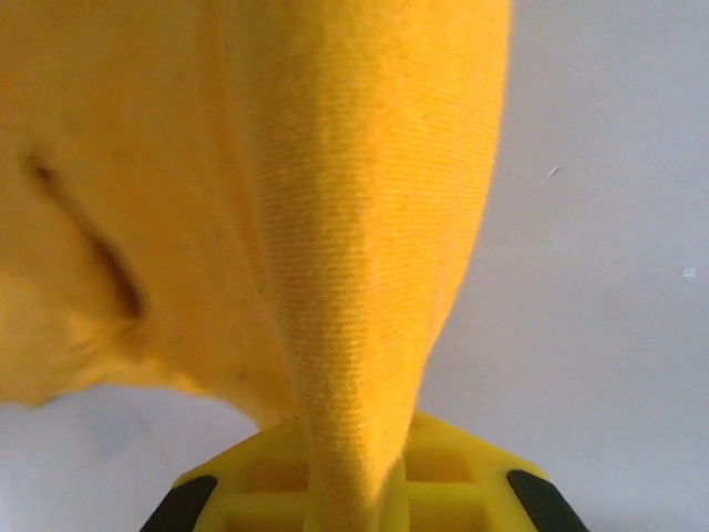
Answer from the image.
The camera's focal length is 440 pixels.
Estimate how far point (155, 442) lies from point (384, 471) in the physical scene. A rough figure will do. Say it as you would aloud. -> Eight inches.
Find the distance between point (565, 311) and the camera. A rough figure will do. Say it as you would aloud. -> Five inches.
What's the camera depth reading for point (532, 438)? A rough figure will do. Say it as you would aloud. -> Six inches.
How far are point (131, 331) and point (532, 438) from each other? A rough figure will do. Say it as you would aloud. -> Seven inches.
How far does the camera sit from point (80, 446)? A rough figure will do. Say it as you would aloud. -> Ten inches.
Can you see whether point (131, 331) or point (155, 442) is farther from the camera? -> Point (155, 442).
